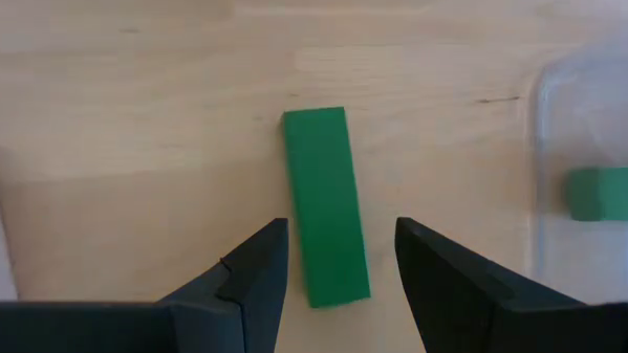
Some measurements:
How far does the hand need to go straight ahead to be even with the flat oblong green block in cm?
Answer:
1.0 cm.
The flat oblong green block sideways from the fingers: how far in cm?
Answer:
0.3 cm left.
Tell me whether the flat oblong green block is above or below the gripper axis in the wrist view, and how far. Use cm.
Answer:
0.5 cm up.
